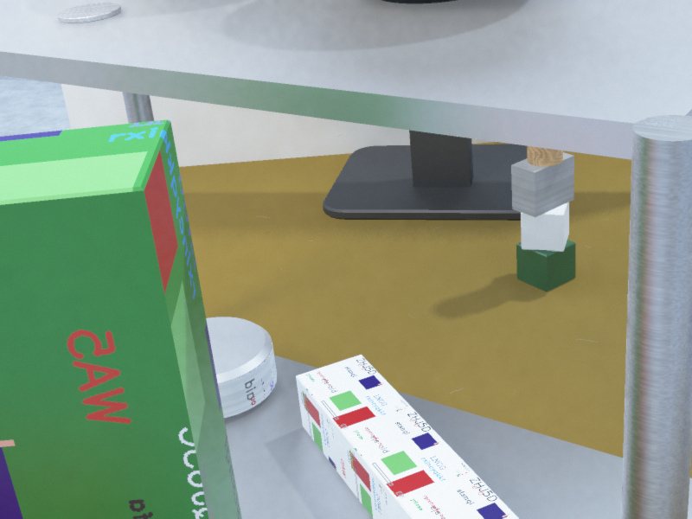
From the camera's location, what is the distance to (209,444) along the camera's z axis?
0.307 meters

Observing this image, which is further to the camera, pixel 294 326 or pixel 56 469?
pixel 294 326

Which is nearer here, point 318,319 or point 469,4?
point 469,4

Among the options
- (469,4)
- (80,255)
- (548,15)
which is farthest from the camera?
(469,4)

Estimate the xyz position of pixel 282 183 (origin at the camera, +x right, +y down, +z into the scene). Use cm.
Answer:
(-6.5, -7.8, 106.2)

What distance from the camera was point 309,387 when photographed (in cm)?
63.1

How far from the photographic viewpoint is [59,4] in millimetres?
435

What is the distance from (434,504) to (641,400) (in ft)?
0.899

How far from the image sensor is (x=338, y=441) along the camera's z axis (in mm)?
597

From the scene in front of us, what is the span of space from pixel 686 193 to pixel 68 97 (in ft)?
3.136

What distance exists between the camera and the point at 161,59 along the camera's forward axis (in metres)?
0.339

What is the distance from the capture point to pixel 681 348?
10.08 inches

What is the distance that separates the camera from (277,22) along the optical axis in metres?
0.369

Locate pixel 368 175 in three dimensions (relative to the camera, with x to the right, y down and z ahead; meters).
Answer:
(0.023, -0.084, 1.033)

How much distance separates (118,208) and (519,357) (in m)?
0.515

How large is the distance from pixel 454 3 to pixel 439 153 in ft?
1.984

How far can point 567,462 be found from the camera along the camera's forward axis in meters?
0.605
